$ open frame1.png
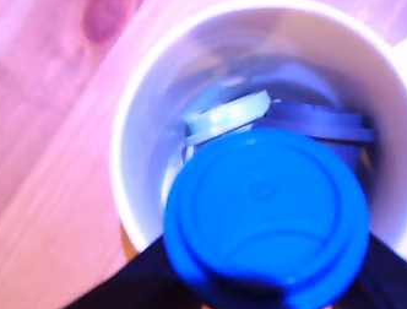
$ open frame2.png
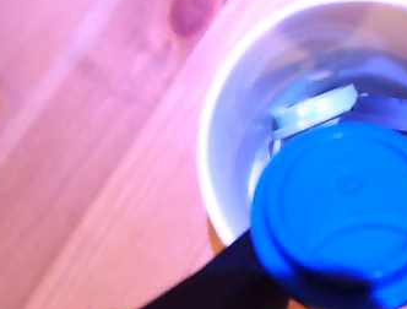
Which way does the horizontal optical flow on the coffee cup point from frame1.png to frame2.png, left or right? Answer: Right
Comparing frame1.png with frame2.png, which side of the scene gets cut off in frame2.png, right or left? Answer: Right
